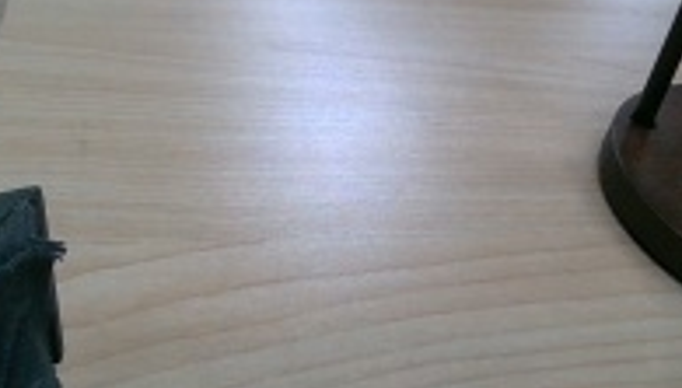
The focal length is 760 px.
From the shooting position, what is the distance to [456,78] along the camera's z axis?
0.256 meters

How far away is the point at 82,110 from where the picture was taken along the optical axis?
210 millimetres

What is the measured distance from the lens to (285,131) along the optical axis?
217 mm

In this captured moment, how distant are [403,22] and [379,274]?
0.436 ft

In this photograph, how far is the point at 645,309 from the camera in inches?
7.25

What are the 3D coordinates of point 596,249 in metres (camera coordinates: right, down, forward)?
(0.067, 0.015, 0.198)

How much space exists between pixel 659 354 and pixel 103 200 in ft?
0.444

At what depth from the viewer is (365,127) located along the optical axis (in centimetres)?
22.5

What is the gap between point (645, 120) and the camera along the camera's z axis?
0.751 feet

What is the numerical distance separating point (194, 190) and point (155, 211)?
12 millimetres

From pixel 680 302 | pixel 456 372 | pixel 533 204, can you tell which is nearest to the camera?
pixel 456 372

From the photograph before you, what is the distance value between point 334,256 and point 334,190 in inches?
0.98

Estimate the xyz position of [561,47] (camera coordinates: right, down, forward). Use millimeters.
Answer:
(84, -56, 288)

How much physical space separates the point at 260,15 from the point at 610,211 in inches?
5.36

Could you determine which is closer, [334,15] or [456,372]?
[456,372]

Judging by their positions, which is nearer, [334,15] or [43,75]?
[43,75]

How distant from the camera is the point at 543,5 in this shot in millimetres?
317

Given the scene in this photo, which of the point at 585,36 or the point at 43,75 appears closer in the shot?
the point at 43,75

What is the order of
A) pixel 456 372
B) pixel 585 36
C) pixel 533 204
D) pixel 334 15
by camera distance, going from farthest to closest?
pixel 585 36
pixel 334 15
pixel 533 204
pixel 456 372

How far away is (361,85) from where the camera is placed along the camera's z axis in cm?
24.3

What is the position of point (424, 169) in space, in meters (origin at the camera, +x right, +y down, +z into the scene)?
(0.024, -0.007, 0.213)

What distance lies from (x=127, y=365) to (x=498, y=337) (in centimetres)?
8.0

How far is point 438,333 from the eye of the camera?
16.7 cm
